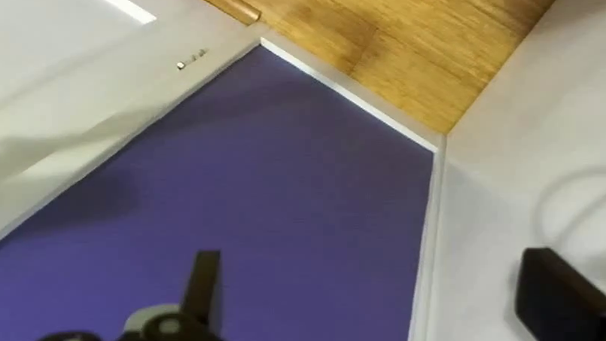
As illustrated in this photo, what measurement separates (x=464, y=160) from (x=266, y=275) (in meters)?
0.549

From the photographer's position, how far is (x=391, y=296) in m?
0.746

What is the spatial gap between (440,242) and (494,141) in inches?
8.02

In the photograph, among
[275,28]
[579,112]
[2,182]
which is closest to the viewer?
[2,182]

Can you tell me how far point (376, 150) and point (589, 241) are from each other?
57.7 cm

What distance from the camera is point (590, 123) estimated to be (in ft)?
2.251

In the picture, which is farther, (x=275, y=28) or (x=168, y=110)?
(x=275, y=28)

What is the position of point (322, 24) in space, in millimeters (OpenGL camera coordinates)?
(41, 325, -1265)

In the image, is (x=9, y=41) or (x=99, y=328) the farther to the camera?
(x=9, y=41)

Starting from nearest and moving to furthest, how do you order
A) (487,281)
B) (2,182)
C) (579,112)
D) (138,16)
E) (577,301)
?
1. (577,301)
2. (2,182)
3. (487,281)
4. (579,112)
5. (138,16)

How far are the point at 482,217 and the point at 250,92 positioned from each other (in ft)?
1.514

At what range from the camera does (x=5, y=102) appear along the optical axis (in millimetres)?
690

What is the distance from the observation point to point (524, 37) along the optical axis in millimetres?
1184

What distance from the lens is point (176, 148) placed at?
782mm

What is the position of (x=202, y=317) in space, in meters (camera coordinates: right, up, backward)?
(-0.023, -0.033, -0.122)

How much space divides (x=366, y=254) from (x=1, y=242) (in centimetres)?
47.8

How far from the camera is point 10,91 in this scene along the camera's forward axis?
0.712m

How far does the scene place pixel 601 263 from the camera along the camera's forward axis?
500 mm

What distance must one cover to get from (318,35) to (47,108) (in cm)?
70.9

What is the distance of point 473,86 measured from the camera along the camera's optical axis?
124.9 cm

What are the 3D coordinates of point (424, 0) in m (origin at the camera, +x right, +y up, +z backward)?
(0.249, 0.350, -1.190)

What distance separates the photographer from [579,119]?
0.724 metres
